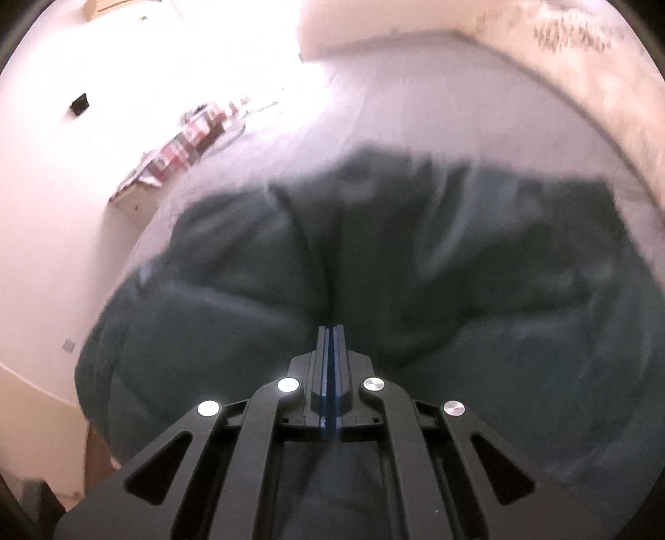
i need the depth for the checked cloth @ (187, 141)
I need it in inches. A rough figure will do.
Answer: 50 inches
Is the coat @ (415, 290) located more distant from the camera compared to the spot at pixel (183, 219)?
Answer: no
How far away does the spot at pixel (153, 155) sit from the point where this was shot in inches? A rough figure will do.
Answer: 45 inches
The spot at pixel (143, 163) or the spot at pixel (405, 103): which one is nearer the camera?
Answer: the spot at pixel (405, 103)
